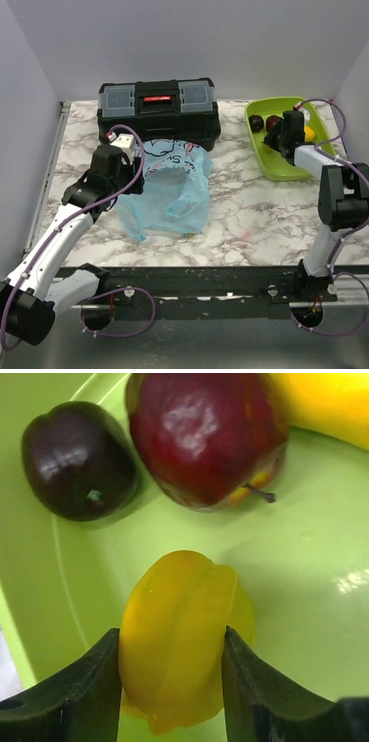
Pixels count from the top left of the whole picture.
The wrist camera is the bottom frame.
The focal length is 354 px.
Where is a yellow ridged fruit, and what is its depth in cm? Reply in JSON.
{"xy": [179, 616], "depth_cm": 13.3}
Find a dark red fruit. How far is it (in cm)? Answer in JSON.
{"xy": [204, 431], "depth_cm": 14.7}
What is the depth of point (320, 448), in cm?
19.5
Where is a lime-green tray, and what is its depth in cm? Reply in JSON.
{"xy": [330, 643], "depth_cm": 18.9}
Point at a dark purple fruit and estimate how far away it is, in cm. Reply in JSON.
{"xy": [80, 461], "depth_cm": 18.3}
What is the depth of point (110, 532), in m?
0.233
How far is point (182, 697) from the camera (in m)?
0.124
